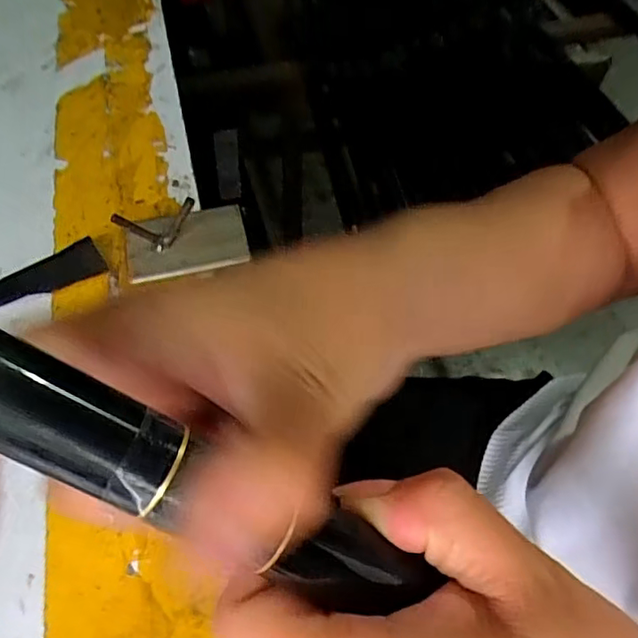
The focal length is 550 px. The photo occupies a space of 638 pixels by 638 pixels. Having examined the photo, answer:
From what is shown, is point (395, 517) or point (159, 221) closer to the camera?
point (395, 517)

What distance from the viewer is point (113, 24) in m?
0.54

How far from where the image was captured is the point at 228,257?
384 millimetres

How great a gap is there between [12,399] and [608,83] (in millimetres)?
987

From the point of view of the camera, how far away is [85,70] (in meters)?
0.50

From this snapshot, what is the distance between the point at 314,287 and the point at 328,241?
0.02 meters

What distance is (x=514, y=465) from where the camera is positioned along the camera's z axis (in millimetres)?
387

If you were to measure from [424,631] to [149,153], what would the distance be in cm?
41.6

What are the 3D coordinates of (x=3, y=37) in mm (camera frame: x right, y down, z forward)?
(-305, -271, 528)

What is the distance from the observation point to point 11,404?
0.343 ft

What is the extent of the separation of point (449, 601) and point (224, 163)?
121.3cm

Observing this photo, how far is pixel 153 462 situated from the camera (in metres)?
0.12

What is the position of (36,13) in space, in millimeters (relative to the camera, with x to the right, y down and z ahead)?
(-284, -307, 551)

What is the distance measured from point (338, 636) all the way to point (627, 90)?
1009 mm

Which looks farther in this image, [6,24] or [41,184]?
[6,24]

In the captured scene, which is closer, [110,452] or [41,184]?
[110,452]

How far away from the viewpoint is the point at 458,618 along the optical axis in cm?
12.3

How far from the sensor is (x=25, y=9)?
54.4cm

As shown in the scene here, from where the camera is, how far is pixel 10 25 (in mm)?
532

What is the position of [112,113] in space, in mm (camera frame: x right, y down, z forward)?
(-178, -177, 473)

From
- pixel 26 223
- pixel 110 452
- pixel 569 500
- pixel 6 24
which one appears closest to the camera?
pixel 110 452

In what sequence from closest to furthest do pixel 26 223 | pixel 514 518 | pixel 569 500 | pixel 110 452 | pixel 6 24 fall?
pixel 110 452 → pixel 569 500 → pixel 514 518 → pixel 26 223 → pixel 6 24

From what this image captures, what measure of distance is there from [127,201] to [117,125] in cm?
9.2
